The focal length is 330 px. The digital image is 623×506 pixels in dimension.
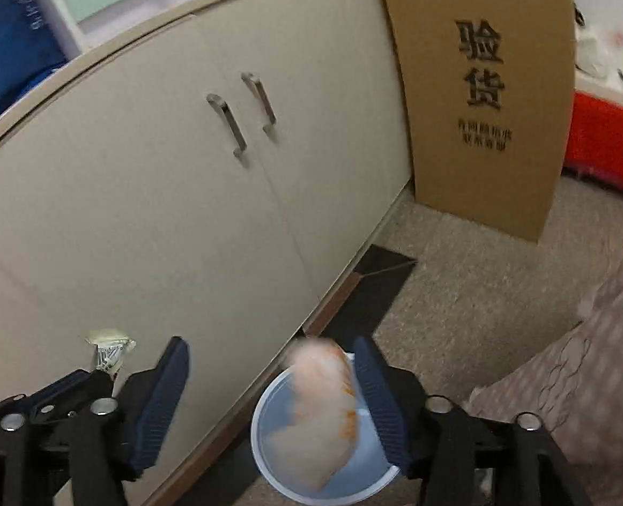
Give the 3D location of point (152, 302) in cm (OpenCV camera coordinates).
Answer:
(-22.3, 7.0, 42.6)

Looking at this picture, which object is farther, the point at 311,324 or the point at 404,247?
the point at 404,247

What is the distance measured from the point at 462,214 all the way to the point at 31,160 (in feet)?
3.399

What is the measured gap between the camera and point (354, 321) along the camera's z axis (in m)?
0.832

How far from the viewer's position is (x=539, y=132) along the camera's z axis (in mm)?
603

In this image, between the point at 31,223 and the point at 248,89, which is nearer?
the point at 31,223

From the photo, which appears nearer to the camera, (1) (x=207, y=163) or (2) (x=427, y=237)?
(1) (x=207, y=163)

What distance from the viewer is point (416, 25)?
0.598m

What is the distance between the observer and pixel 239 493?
59.0cm

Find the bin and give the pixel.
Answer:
(327, 493)

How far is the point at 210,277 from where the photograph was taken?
50.1 centimetres

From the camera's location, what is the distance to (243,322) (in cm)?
60.2

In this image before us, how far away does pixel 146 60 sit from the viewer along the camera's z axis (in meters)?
0.303

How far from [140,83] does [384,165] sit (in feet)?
2.195

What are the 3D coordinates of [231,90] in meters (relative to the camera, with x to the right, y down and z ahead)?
(-0.107, -0.229, 0.414)

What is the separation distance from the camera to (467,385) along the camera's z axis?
0.641 m

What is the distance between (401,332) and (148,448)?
77.1 cm

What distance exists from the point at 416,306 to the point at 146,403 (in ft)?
2.651
